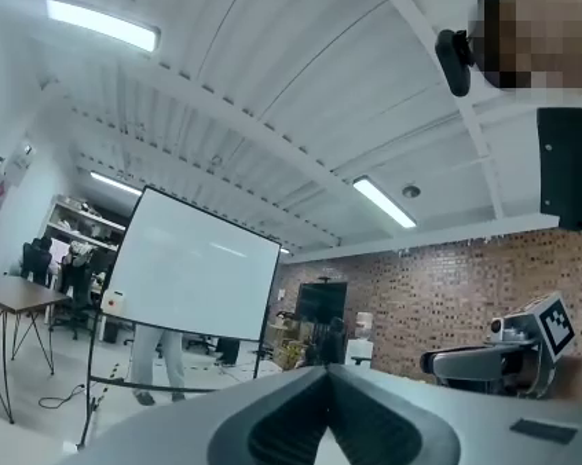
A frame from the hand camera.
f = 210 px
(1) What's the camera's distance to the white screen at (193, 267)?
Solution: approximately 6.6 feet
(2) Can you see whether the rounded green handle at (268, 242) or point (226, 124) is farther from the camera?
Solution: not in this picture
